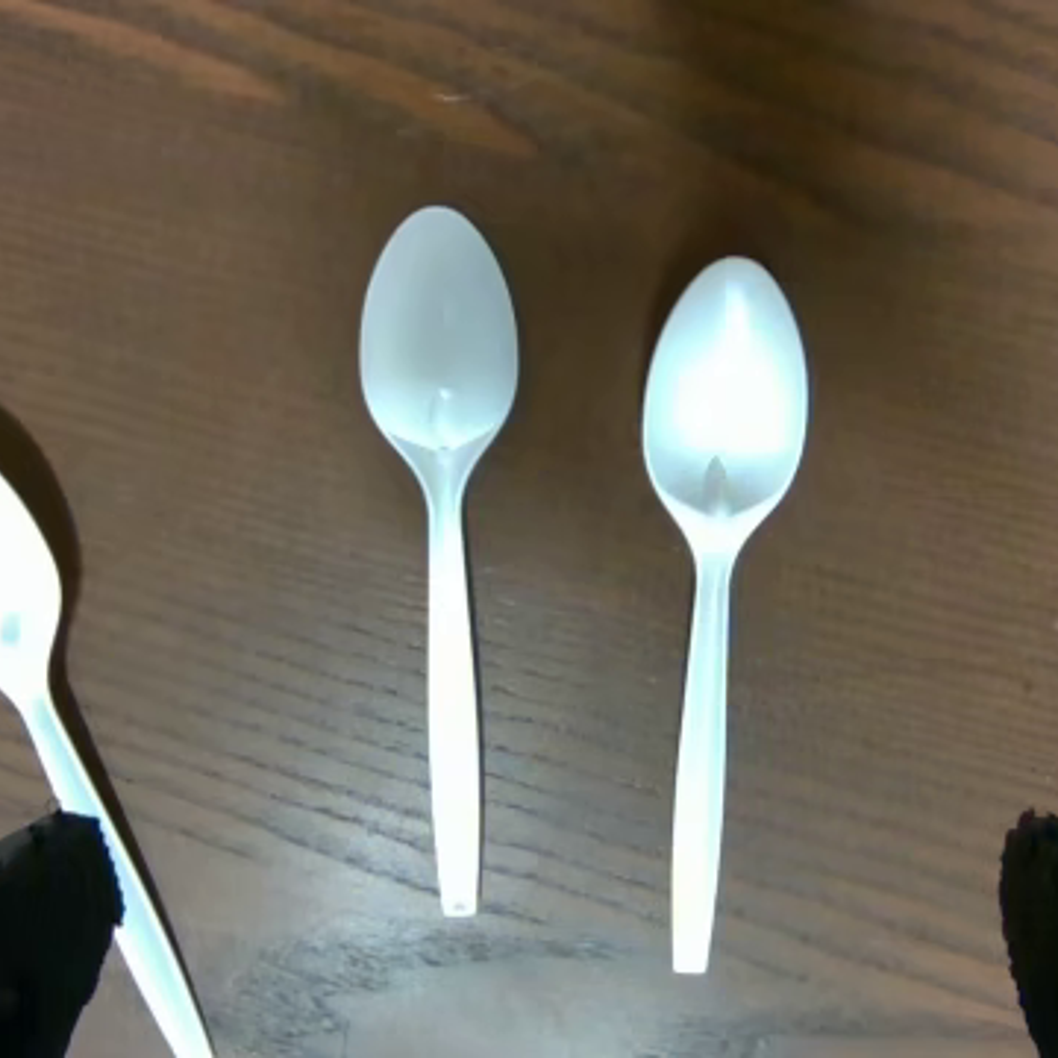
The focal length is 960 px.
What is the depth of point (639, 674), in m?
0.232
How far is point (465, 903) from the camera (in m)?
0.233
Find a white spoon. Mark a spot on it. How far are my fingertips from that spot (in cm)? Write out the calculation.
Where the fingertips would meet: pixel (534, 869), depth ≈ 9.5 cm
White spoon: pixel (436, 312), depth ≈ 22.3 cm
Forward = object depth - fingertip depth = 22.3 - 9.5 = 12.8 cm
Right of the fingertips ≈ -2.4 cm
Down from the fingertips ≈ -8.5 cm
Straight-line distance = √(forward² + right² + down²) = √(12.8² + (-2.4)² + (-8.5)²) = 15.6 cm
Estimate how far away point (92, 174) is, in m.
0.230
